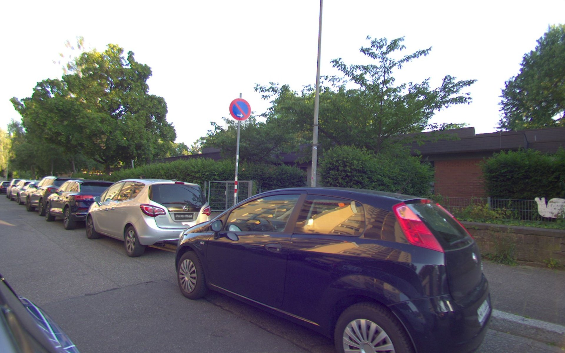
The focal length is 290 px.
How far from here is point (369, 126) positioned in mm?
10929

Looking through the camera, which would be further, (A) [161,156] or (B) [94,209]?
(A) [161,156]

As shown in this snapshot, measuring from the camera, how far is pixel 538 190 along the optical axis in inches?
430

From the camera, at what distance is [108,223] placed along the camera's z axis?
6.65 meters

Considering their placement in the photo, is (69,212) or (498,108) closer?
(69,212)

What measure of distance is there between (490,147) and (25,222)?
19.5 m

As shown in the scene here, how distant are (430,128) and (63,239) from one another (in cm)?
1219

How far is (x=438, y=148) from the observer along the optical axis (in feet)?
49.6

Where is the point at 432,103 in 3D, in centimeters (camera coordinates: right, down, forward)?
(525, -240, 1000)

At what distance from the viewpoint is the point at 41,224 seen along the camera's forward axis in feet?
33.6

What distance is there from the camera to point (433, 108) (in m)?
10.3

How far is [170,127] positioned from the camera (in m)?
30.3

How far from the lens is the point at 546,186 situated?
10.9 meters

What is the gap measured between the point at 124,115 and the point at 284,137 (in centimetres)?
1788

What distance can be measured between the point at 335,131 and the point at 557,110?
3854 centimetres

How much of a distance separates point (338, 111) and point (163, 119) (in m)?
20.5

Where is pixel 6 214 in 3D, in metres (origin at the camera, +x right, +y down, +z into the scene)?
(-12.07, 1.67, 13.03)

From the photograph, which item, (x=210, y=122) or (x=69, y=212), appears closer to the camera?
(x=69, y=212)

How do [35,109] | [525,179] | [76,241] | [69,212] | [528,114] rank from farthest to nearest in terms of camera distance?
[528,114] → [35,109] → [525,179] → [69,212] → [76,241]

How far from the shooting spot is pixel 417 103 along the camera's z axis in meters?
9.76

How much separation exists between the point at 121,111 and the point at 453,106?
27571 mm

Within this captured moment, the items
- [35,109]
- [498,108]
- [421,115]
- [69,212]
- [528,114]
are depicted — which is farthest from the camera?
[498,108]

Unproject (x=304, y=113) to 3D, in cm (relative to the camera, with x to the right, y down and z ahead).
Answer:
(100, -233, 1130)
